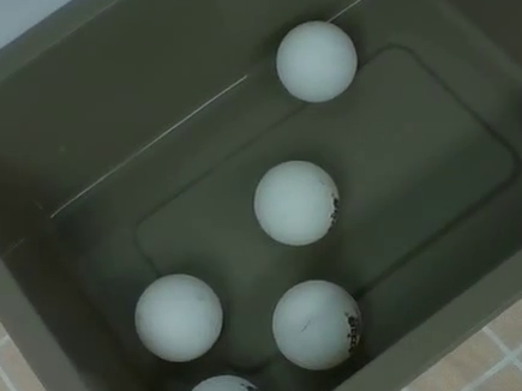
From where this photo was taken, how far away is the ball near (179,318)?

~47.6 cm

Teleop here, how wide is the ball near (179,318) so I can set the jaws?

~3.9 cm

